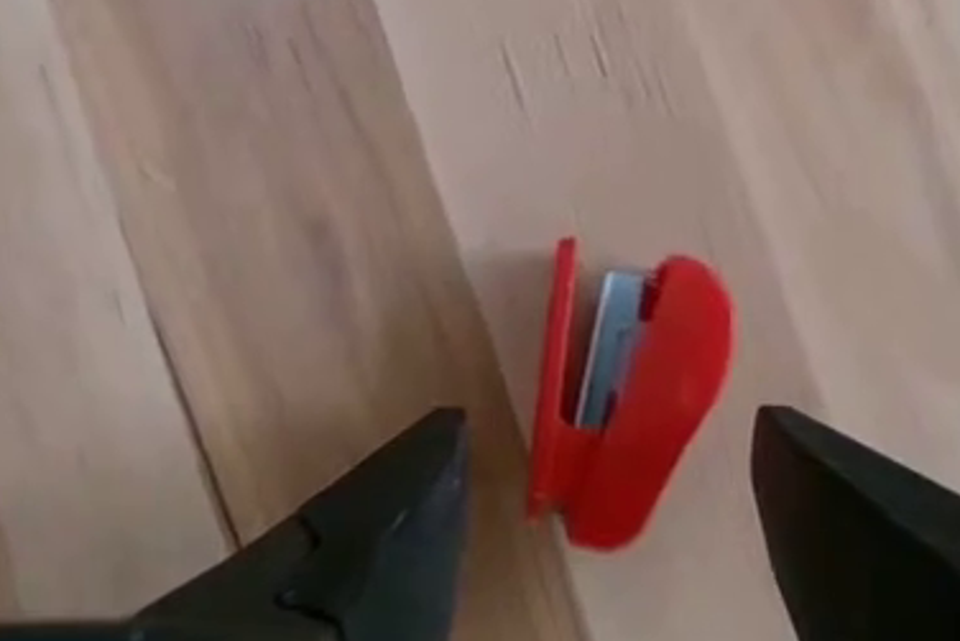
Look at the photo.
1. What's the distance from the claw tips to the red stapler?
0.010m
